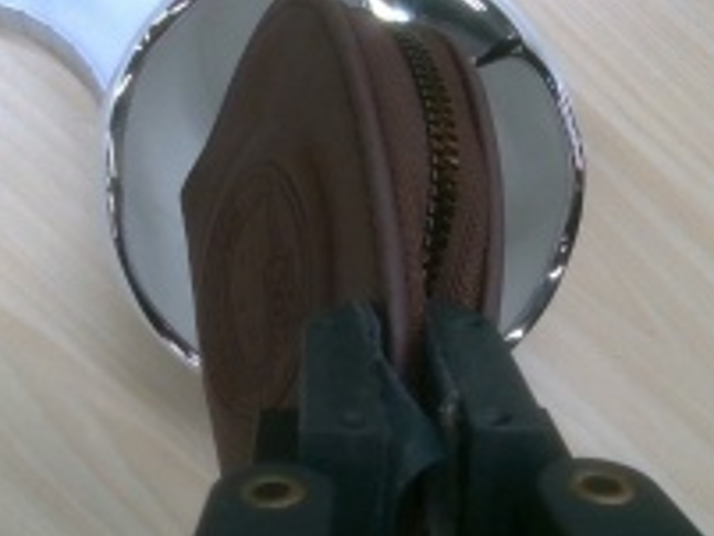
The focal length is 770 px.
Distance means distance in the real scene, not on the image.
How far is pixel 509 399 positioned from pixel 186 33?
15.1 cm

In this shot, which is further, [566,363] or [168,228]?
[566,363]

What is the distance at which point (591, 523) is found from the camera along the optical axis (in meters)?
0.064

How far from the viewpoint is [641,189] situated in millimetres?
343

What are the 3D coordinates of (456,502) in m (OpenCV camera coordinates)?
(0.010, 0.024, 0.078)

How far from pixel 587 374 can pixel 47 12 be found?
9.79 inches

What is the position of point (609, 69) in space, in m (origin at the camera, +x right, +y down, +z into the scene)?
(0.111, -0.088, 0.352)

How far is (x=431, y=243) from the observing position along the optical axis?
0.418ft

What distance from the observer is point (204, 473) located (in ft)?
0.882

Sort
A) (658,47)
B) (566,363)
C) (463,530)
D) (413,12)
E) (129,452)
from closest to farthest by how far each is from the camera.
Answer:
(463,530) < (413,12) < (129,452) < (566,363) < (658,47)

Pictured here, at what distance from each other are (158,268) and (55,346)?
0.273ft

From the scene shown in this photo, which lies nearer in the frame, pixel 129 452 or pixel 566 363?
pixel 129 452

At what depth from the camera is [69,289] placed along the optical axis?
0.890 feet

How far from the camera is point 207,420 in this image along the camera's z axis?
0.895ft

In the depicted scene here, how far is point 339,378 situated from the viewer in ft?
0.282

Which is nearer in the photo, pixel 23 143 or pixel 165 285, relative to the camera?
pixel 165 285

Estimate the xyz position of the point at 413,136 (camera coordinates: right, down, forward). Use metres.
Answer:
(0.009, -0.021, 0.127)

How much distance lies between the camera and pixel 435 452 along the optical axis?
0.086 m

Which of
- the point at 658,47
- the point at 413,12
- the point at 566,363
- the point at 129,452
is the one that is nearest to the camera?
the point at 413,12

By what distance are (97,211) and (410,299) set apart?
20.2cm

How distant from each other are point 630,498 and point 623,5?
33.8cm

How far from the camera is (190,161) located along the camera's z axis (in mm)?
213

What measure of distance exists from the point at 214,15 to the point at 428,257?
10.8cm
